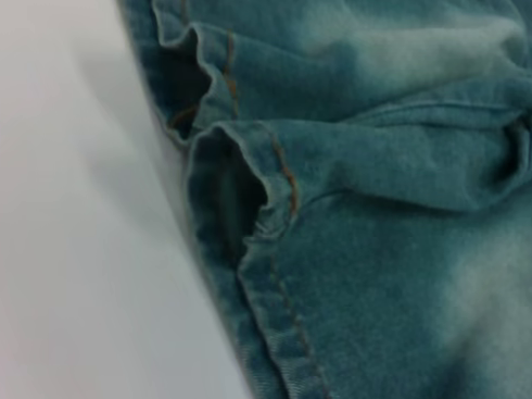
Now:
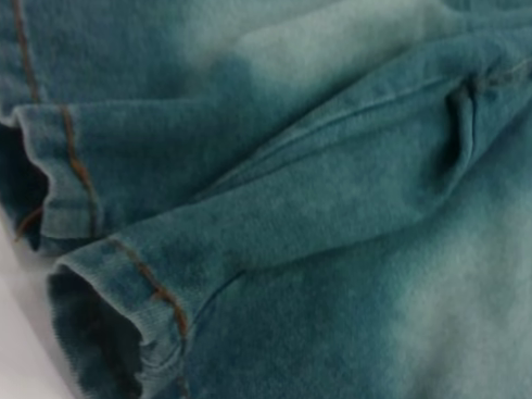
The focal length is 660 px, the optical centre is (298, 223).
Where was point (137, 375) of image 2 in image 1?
[245, 239]
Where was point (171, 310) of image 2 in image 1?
[290, 189]
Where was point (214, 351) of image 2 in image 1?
[302, 252]
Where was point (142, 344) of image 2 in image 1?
[263, 208]
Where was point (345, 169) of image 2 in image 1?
[424, 144]
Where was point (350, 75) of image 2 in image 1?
[430, 86]
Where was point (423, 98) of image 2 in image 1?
[489, 117]
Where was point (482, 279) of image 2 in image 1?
[523, 272]
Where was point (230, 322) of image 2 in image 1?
[316, 236]
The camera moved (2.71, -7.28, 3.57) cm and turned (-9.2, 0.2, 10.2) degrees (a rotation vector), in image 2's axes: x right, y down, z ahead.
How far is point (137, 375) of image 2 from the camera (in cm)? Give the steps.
Match in image 1: (245, 239)
Lens distortion: small
Without the rotation = (245, 239) rotated by (9.2, -0.2, -10.2) degrees = (236, 142)
Shift in y = 142 − 375 = -233 px
Pixels from centre = 142 − 223 = -81 px
Depth = (focal length × move down − pixels from centre × move ahead) / shift = (660 × (-7.28) − (-81) × 3.57) / (-233) = (-4804.8 − (-289.17)) / (-233) = -4515.63 / (-233) = 19.4 cm
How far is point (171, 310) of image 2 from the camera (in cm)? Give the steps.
Match in image 1: (290, 189)
Lens distortion: small
Without the rotation = (290, 189) rotated by (9.2, -0.2, -10.2) degrees = (272, 84)
Shift in y = 84 − 310 = -226 px
Pixels from centre = 84 − 223 = -139 px
Depth = (focal length × move down − pixels from centre × move ahead) / shift = (660 × (-7.28) − (-139) × 3.57) / (-226) = (-4804.8 − (-496.23)) / (-226) = -4308.57 / (-226) = 19.1 cm
